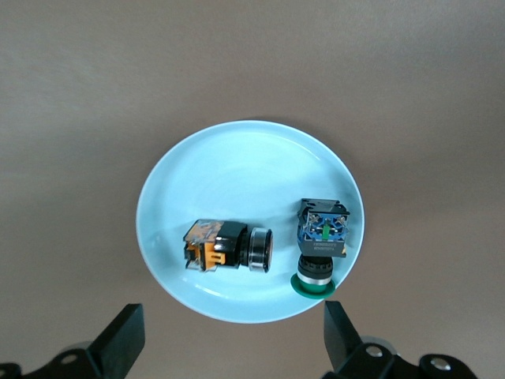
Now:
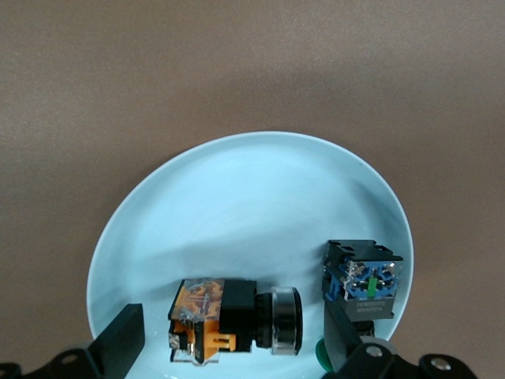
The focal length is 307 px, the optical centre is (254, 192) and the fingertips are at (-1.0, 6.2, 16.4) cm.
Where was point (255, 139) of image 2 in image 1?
[244, 125]
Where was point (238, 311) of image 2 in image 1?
[227, 239]
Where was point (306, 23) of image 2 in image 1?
[277, 40]
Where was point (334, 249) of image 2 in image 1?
[302, 204]
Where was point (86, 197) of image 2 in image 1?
[135, 162]
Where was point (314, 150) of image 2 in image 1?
[288, 133]
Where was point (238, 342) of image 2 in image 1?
[227, 259]
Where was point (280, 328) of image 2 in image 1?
[254, 253]
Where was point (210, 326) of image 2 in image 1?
[208, 247]
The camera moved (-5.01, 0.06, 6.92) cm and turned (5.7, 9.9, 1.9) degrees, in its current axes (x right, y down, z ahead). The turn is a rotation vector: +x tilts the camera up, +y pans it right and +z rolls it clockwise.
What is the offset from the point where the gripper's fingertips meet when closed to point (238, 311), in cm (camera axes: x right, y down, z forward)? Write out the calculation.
Same point in image 1: (227, 239)
Lens distortion: small
With the camera's turn undone = (227, 239) rotated by (-5.7, -9.9, -1.9) degrees = (173, 275)
Disparity in x = 173 - 238 = -65 px
Pixels from centre = 173 - 254 = -81 px
Depth = (focal length * move right - pixels from centre * move ahead) / disparity = (307 * (-5.01) - (-81) * 6.92) / (-65) = (-1538.07 - (-560.52)) / (-65) = -977.55 / (-65) = 15.0 cm
Right of the camera = (x - centre x) * depth / focal length = (238 - 254) * 15.0 / 307 = -0.8 cm
Down from the camera = (y - centre y) * depth / focal length = (311 - 192) * 15.0 / 307 = 5.8 cm
Offset = (right, down, depth) - fingertips = (-0.8, 5.8, 15.0) - (-1.0, 6.2, 16.4) = (0.2, -0.4, -1.4) cm
Between the fingers? yes
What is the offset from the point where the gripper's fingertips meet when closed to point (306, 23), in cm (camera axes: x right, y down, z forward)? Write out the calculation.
Same point in image 1: (277, 40)
Lens distortion: small
With the camera's turn undone = (277, 40) rotated by (-5.7, -9.9, -1.9) degrees = (220, 76)
Disparity in x = 220 - 306 = -86 px
Pixels from centre = 220 - 254 = -34 px
Depth = (focal length * move right - pixels from centre * move ahead) / disparity = (307 * (-5.01) - (-34) * 6.92) / (-86) = (-1538.07 - (-235.28)) / (-86) = -1302.79 / (-86) = 15.1 cm
Right of the camera = (x - centre x) * depth / focal length = (306 - 254) * 15.1 / 307 = 2.6 cm
Down from the camera = (y - centre y) * depth / focal length = (23 - 192) * 15.1 / 307 = -8.3 cm
Offset = (right, down, depth) - fingertips = (2.6, -8.3, 15.1) - (-1.0, 6.2, 16.4) = (3.6, -14.5, -1.3) cm
Between the fingers? no
